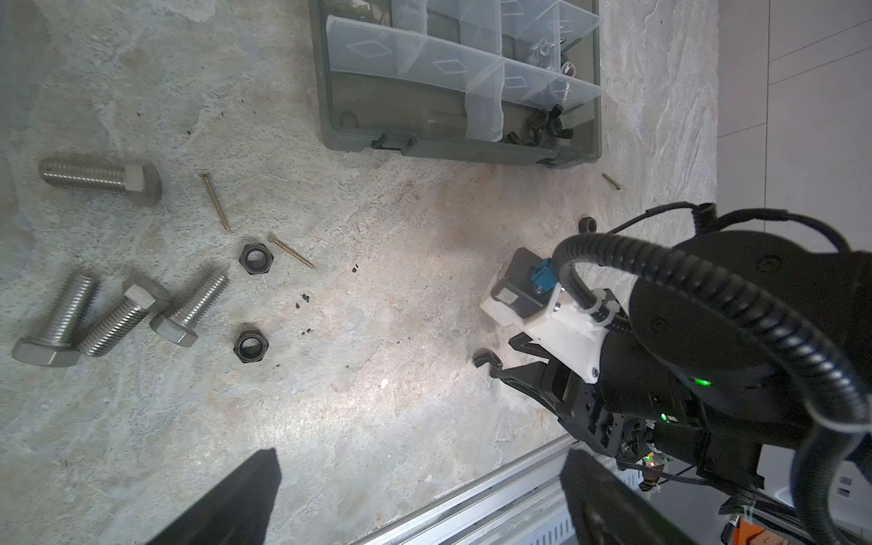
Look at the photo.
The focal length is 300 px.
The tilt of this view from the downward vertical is 30 deg.
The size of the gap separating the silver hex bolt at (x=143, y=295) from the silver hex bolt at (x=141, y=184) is 39 millimetres.
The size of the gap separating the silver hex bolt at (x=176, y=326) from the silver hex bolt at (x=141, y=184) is 48 millimetres.
